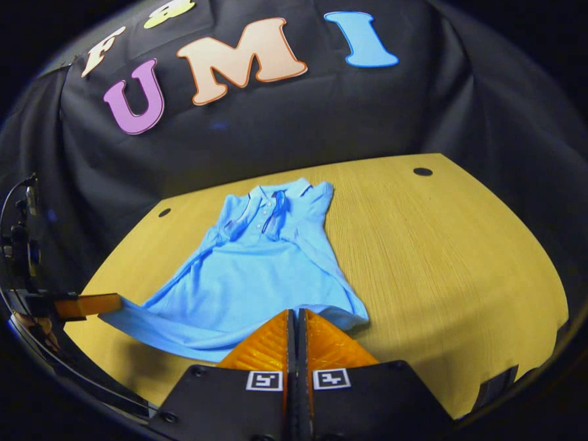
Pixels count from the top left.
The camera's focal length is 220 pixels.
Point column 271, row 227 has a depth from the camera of 39.3 centimeters.
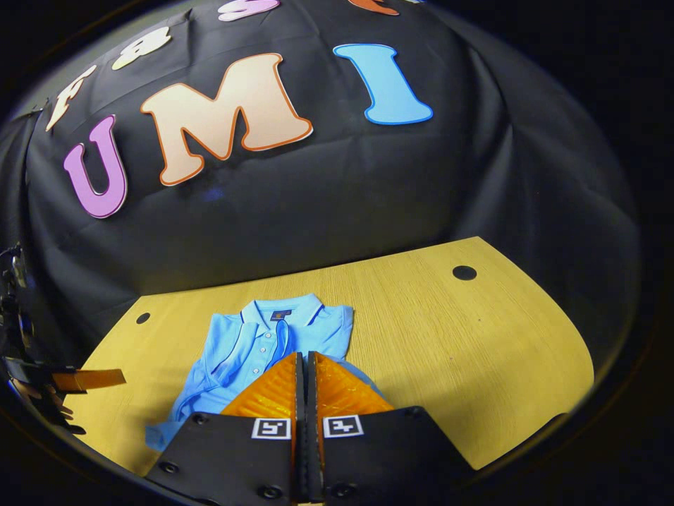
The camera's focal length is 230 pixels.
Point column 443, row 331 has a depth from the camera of 31.3 centimeters.
